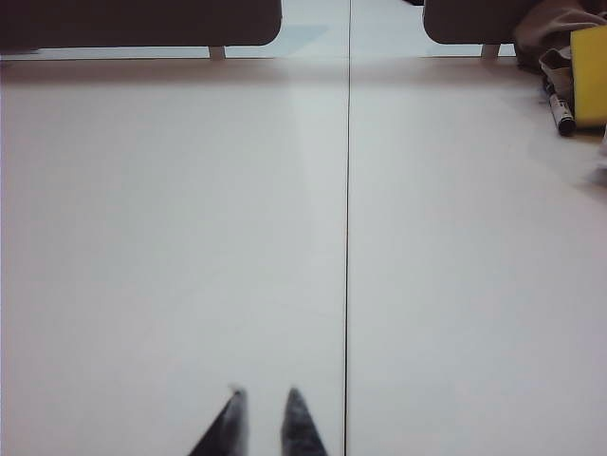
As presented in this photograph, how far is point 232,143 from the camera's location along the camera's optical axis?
1.449ft

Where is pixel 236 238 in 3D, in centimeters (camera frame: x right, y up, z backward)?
(-5.4, -0.9, -31.9)

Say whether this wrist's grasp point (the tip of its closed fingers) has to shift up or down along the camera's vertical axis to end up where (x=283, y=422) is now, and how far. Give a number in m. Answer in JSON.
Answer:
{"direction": "down", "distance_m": 0.057}

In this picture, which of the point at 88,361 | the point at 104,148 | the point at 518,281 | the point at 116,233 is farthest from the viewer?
the point at 104,148

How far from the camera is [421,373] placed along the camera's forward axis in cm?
22.6

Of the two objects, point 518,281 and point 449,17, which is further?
point 449,17

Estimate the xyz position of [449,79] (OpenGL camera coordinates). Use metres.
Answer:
(0.185, 0.194, -0.572)

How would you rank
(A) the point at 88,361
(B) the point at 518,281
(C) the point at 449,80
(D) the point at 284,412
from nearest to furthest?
(D) the point at 284,412 → (A) the point at 88,361 → (B) the point at 518,281 → (C) the point at 449,80

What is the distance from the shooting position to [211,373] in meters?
0.23

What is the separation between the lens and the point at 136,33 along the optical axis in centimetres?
63.9

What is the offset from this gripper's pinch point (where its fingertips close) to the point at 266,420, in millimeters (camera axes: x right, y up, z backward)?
(-11, -56, -113)

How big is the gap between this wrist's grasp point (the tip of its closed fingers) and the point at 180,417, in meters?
0.14

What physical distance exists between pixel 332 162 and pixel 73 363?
0.864 ft

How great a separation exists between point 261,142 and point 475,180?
0.21 metres

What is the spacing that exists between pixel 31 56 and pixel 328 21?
0.52 m

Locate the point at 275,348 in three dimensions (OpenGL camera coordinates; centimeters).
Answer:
(-1.9, -6.8, -24.2)

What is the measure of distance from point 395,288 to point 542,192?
6.81 inches

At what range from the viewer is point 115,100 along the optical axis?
0.54m

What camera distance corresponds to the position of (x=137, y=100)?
541mm

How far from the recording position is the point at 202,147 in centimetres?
43.6

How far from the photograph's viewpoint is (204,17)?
617mm

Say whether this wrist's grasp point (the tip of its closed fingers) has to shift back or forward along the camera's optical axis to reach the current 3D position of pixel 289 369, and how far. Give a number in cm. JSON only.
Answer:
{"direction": "forward", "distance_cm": 13.5}

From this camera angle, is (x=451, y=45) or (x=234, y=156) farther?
(x=451, y=45)

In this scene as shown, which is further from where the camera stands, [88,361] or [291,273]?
[291,273]

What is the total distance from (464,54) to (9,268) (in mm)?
632

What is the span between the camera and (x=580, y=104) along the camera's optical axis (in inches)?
16.90

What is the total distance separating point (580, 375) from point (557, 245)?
0.355ft
